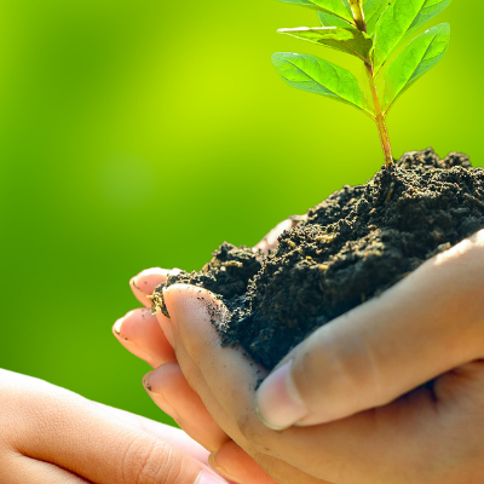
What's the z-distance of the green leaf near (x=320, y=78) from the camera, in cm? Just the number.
23.8
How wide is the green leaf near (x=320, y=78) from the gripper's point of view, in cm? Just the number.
0.9
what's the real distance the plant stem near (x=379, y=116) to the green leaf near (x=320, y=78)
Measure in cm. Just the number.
2.0
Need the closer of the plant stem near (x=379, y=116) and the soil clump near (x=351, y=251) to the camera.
soil clump
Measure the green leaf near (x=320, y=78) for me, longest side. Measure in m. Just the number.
0.026
